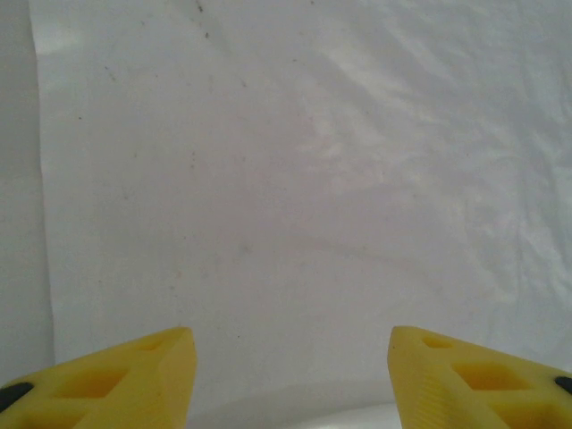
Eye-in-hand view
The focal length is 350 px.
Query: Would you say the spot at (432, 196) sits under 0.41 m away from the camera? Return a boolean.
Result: true
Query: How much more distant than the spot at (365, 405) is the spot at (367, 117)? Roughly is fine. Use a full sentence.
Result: Seen from the camera, the spot at (367, 117) lies further off than the spot at (365, 405) by about 0.03 m.
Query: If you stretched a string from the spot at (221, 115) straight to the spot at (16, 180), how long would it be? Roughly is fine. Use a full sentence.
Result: The straight-line distance between the spot at (221, 115) and the spot at (16, 180) is 0.10 m.
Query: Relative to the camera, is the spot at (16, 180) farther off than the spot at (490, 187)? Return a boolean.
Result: false
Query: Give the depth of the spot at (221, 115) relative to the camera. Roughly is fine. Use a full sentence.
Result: The spot at (221, 115) is at a depth of 0.19 m.
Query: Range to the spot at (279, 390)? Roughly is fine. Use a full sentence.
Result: The distance between the lens and the spot at (279, 390) is 0.18 m.
